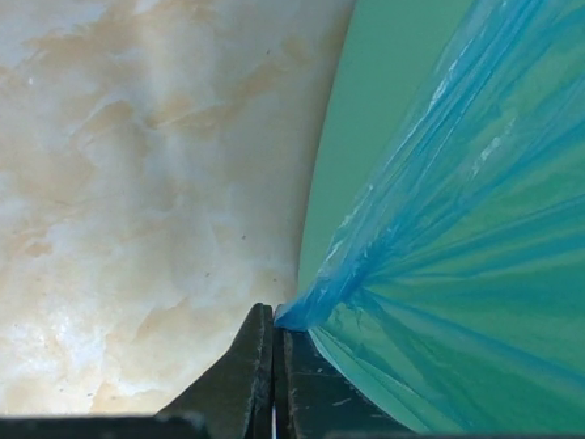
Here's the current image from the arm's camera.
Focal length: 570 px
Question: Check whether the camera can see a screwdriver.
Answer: nope

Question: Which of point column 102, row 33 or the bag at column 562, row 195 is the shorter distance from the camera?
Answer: point column 102, row 33

